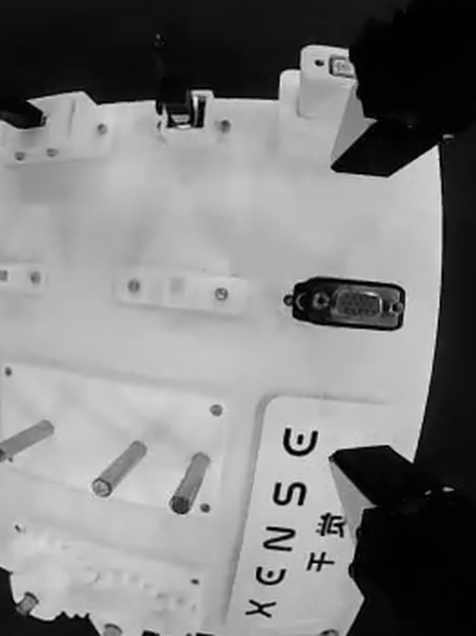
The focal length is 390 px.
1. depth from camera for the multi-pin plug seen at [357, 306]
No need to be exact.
0.12 m
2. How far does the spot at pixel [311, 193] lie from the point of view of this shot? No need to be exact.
0.16 m
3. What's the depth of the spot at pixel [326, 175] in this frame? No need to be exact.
0.16 m
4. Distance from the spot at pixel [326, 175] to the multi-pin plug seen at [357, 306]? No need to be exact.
0.07 m
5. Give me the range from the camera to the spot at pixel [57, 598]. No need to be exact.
0.16 m
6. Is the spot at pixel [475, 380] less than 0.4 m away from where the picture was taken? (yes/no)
yes
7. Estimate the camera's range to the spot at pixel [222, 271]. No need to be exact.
0.17 m
